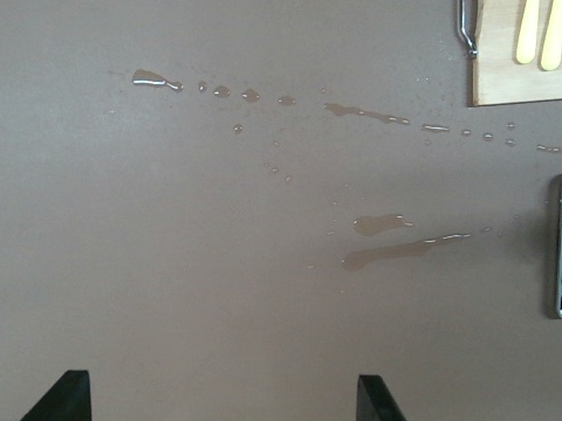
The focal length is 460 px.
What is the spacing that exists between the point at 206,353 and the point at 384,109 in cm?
41.2

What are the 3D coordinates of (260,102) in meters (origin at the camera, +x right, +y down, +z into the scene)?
(-0.027, -0.138, 0.584)

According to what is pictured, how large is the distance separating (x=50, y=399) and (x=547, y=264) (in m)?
0.68

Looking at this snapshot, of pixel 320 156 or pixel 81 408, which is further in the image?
pixel 320 156

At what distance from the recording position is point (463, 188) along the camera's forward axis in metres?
0.62

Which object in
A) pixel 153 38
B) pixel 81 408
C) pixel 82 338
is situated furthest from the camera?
pixel 82 338

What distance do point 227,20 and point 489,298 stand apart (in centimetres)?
51.4

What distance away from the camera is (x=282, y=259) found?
0.62 metres

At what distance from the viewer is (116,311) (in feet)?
2.02

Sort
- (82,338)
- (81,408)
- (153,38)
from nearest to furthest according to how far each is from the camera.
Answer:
(81,408)
(153,38)
(82,338)

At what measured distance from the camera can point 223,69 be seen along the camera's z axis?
575 mm

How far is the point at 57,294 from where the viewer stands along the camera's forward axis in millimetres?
607

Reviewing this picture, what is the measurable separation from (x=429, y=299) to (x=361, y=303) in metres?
0.10

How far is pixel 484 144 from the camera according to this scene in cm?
61.0

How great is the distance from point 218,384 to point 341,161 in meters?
0.36

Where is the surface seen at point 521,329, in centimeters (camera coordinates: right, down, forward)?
(34.1, 16.9, 65.6)

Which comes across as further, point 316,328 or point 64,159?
point 316,328

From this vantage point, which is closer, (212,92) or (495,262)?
(212,92)

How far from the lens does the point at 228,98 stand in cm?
58.1

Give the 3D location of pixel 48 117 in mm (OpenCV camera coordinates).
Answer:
(-300, -120, 570)

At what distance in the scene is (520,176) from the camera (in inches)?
24.42

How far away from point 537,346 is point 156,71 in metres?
0.65

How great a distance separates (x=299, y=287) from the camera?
24.68 inches
